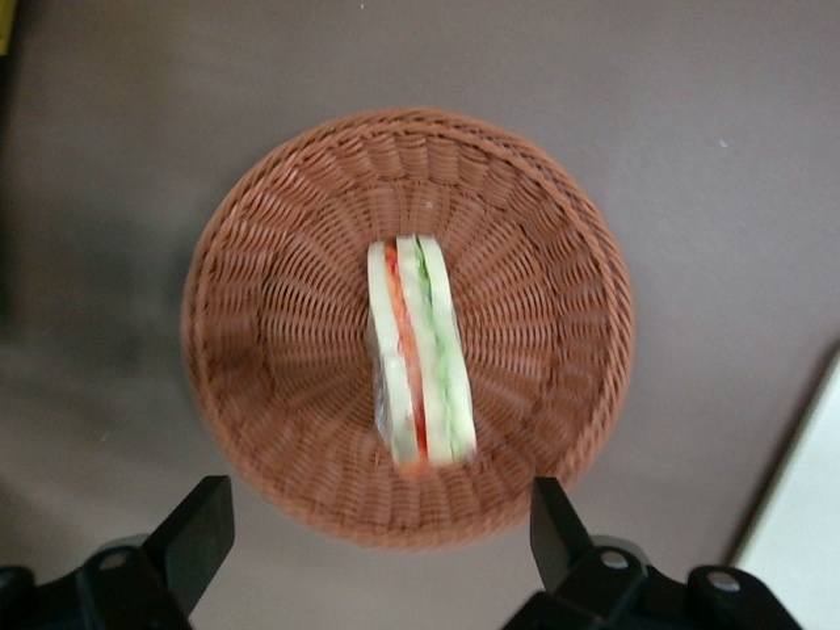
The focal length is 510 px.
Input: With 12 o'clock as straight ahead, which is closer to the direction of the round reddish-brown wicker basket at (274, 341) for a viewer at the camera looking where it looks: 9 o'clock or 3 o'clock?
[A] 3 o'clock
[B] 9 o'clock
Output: [B]
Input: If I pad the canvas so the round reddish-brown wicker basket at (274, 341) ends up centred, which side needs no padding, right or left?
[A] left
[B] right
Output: [B]
